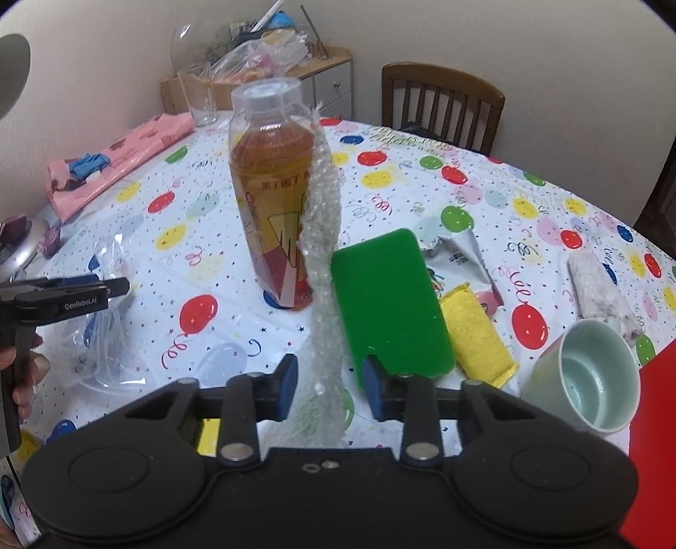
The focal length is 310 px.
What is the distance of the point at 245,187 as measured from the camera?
7.60 inches

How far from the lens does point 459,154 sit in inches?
17.99

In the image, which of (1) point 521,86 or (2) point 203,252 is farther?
(1) point 521,86

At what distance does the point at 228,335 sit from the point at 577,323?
0.282 metres

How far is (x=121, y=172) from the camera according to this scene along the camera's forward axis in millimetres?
478

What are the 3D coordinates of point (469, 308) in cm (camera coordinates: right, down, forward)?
(10.6, 1.6, 22.6)

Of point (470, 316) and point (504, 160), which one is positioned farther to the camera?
point (504, 160)

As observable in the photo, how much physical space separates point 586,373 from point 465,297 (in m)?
0.131

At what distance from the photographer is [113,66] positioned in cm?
50.6

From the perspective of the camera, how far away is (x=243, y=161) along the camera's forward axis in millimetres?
181

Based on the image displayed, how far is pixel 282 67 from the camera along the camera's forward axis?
70.0 centimetres

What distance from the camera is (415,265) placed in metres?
0.215

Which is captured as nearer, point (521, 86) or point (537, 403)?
point (537, 403)

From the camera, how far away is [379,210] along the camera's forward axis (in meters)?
0.367

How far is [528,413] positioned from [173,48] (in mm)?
966

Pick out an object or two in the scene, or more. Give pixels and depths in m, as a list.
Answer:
- bottle [274,189]: 0.190 m

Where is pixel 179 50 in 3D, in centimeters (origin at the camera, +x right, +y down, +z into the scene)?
(-40.9, -64.1, 59.3)

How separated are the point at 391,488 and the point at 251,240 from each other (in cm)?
21.3
